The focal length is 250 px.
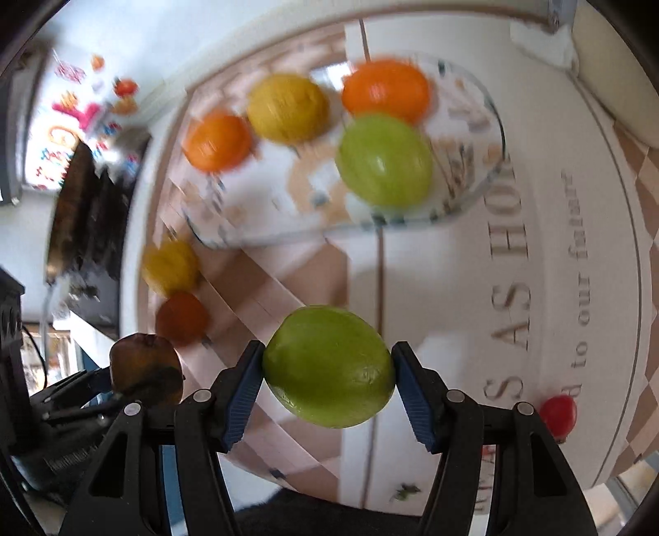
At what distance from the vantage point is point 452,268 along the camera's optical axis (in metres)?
0.15

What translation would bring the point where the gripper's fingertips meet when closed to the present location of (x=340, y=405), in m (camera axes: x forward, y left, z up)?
(-0.038, -0.004, -0.013)

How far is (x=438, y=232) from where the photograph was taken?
0.504 feet

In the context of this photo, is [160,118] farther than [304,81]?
Yes

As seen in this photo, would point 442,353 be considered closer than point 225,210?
Yes

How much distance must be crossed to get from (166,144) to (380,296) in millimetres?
413

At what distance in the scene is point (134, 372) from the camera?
4.72 inches

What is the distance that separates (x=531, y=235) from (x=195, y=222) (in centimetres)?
27.1

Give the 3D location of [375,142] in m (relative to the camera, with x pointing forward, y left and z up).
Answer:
(0.115, -0.024, 0.070)

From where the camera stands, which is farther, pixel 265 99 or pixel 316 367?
pixel 265 99

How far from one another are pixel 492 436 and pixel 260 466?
222mm

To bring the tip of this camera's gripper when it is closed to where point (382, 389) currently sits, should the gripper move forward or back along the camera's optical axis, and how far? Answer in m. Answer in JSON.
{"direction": "back", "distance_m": 0.034}

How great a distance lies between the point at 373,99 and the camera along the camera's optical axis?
0.417 feet

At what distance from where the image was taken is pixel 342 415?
0.09 m

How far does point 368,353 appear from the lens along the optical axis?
95 millimetres

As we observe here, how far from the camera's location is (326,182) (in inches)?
7.08

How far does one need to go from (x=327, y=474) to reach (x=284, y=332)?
0.16 meters

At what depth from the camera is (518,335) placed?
0.415 feet

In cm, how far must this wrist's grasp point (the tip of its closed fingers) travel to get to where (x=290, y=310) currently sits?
7.1

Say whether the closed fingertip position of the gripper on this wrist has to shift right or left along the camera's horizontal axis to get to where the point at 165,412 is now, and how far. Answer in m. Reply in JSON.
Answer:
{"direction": "left", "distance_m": 0.057}

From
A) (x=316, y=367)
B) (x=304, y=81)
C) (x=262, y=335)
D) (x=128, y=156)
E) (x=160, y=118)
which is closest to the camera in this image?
(x=316, y=367)

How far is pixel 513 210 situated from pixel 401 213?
0.08 metres

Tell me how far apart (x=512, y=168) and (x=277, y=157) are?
7.52 inches

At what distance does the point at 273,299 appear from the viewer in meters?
0.20

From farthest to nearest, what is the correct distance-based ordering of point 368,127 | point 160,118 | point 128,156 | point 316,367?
point 128,156 > point 160,118 > point 368,127 > point 316,367

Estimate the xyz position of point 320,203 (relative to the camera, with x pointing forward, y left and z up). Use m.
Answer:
(0.179, 0.006, 0.056)

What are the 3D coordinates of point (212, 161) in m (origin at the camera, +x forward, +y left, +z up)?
(0.186, 0.099, 0.103)
